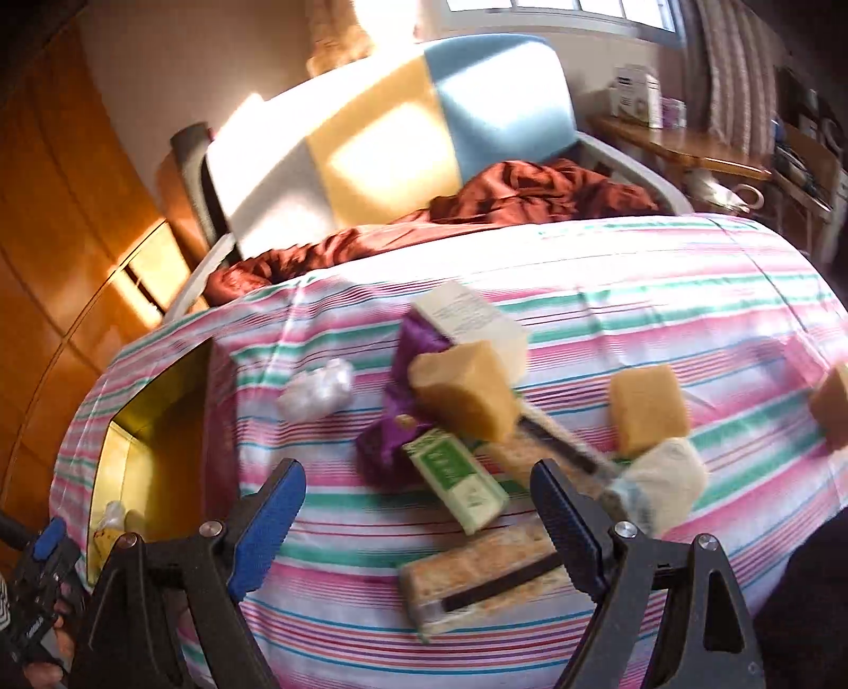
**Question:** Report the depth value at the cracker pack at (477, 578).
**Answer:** approximately 15.9 cm

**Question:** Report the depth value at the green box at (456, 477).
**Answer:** approximately 19.4 cm

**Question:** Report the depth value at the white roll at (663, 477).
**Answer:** approximately 13.4 cm

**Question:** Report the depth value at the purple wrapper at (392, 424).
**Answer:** approximately 22.4 cm

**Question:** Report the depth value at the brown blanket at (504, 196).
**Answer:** approximately 49.1 cm

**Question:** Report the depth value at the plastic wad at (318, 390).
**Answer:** approximately 26.0 cm

